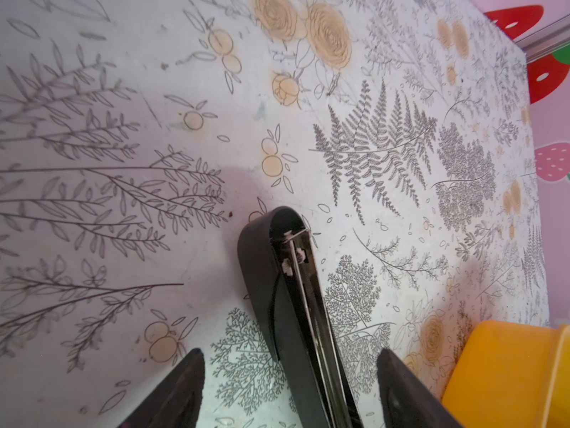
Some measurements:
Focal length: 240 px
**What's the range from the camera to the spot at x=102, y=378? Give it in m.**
About 0.088 m.

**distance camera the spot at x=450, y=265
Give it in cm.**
22.7 cm.

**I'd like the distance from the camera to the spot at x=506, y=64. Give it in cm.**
Approximately 35.3 cm.

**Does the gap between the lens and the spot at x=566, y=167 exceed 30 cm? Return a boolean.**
True

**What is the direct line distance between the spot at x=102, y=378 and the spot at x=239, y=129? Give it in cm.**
It comes to 11.3 cm.

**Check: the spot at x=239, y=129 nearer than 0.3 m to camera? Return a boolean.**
True

